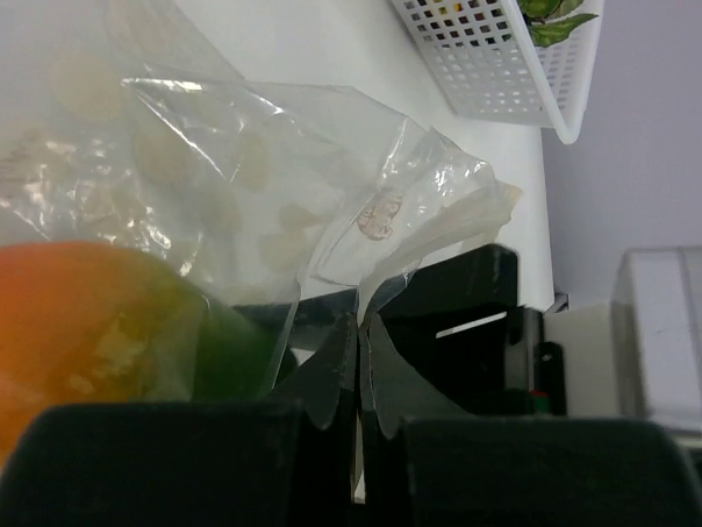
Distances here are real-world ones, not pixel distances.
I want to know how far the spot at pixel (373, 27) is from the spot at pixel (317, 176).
14.0 centimeters
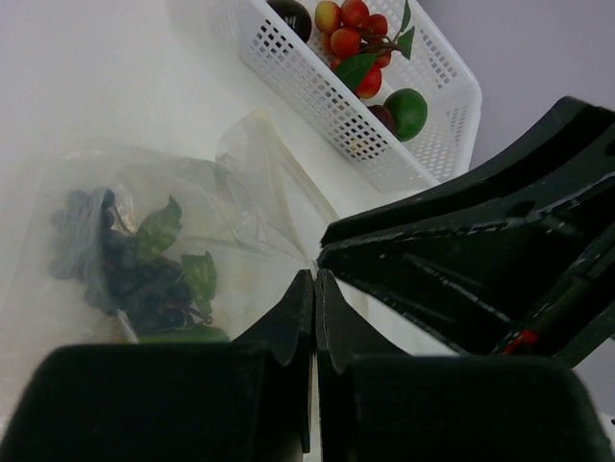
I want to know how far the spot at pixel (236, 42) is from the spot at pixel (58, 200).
28.4 centimeters
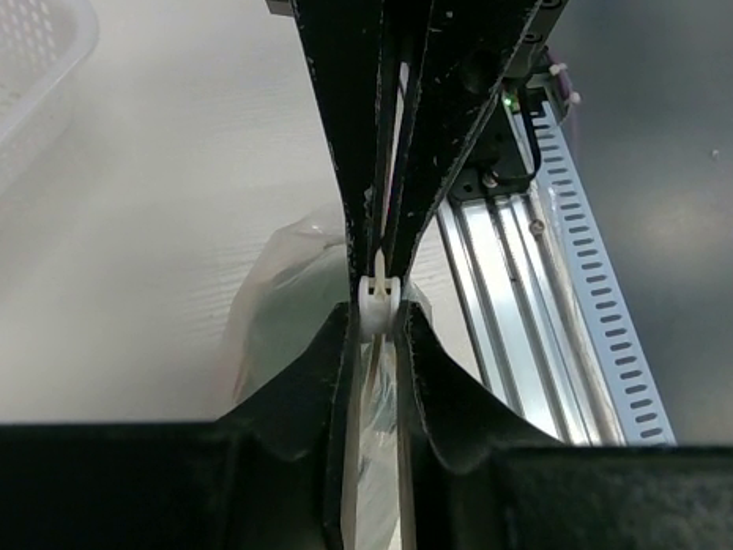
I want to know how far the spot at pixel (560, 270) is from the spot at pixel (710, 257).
13.9 centimeters
